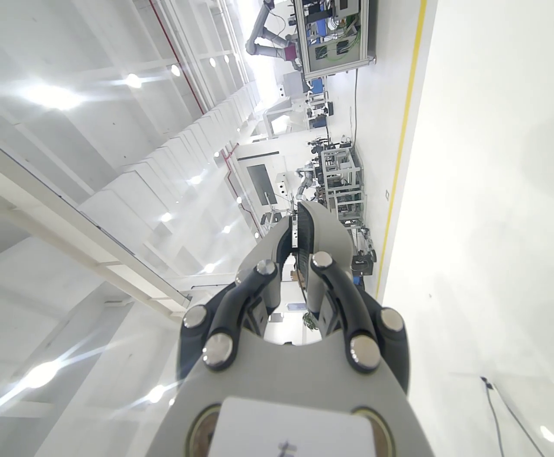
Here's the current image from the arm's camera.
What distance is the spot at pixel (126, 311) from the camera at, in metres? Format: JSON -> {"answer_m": 4.67}
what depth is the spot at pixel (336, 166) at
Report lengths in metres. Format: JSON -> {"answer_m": 4.49}
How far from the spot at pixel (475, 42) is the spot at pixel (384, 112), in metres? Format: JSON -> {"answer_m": 2.63}
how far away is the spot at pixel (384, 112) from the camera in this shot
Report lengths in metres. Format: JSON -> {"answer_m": 2.40}
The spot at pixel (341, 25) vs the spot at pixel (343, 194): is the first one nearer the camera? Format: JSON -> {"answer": true}
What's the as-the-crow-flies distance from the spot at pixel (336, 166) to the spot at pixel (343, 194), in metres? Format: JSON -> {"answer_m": 0.73}
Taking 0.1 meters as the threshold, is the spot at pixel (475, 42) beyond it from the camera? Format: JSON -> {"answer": true}
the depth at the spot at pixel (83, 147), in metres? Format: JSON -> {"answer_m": 4.11}
